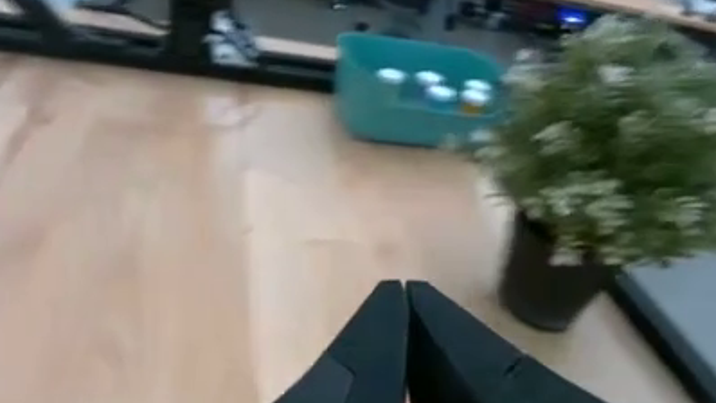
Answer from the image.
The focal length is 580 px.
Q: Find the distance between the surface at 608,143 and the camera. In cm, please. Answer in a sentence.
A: From the lens, the surface at 608,143 is about 34.1 cm away.
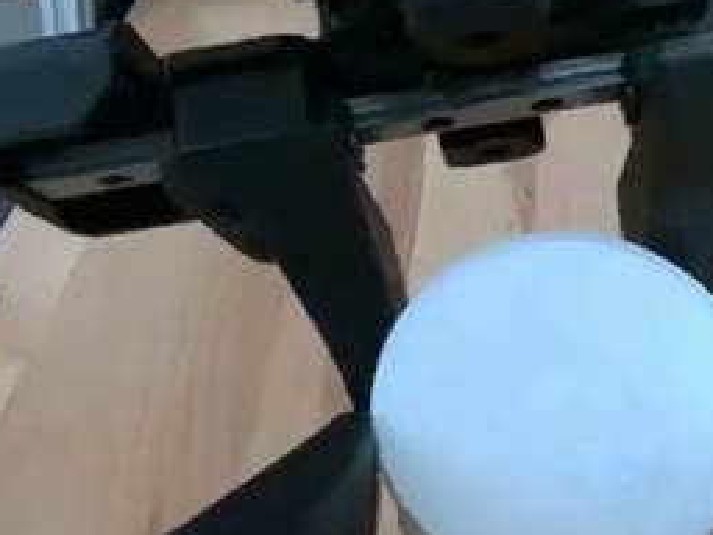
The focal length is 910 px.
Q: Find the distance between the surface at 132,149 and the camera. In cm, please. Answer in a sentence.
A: From the lens, the surface at 132,149 is about 15.8 cm away.
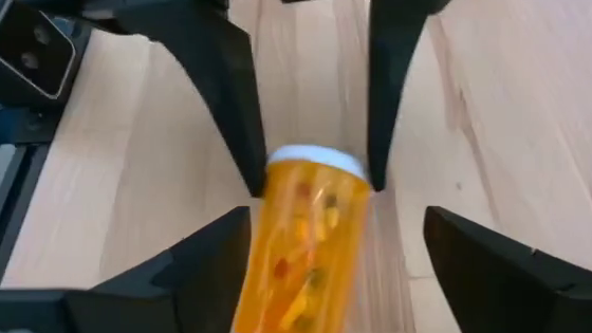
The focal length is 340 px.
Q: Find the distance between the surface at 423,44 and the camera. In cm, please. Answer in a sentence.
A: From the lens, the surface at 423,44 is about 20.8 cm away.
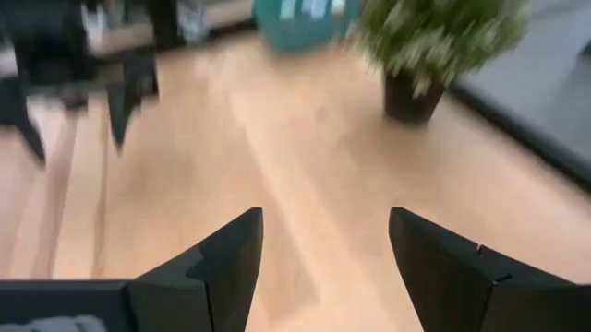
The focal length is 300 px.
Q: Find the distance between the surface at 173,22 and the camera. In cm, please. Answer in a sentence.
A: From the lens, the surface at 173,22 is about 58.1 cm away.
